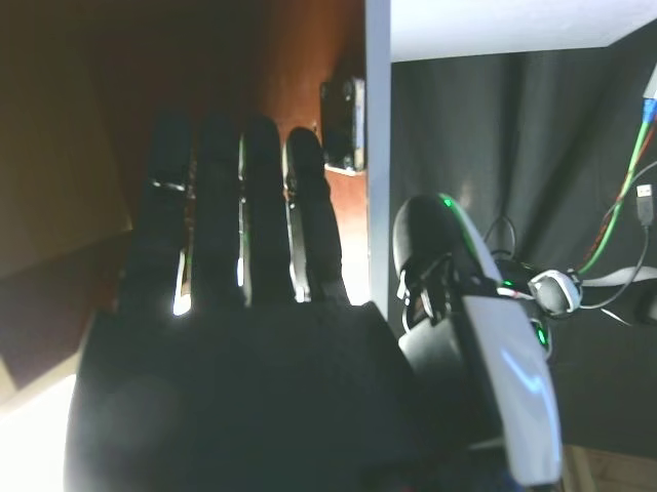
[INFO] the spot at pixel (x=497, y=26) vs the spot at pixel (x=395, y=136) closest: the spot at pixel (x=497, y=26)
[INFO] depth at the spot at pixel (x=624, y=138): 60.8 cm
[INFO] the spot at pixel (x=442, y=186) distance from lens: 80.6 cm
[INFO] foreground pick, the spot at pixel (x=617, y=29) vs the spot at pixel (x=504, y=76): the spot at pixel (x=617, y=29)
[INFO] the spot at pixel (x=582, y=119) depth (from camera): 61.9 cm
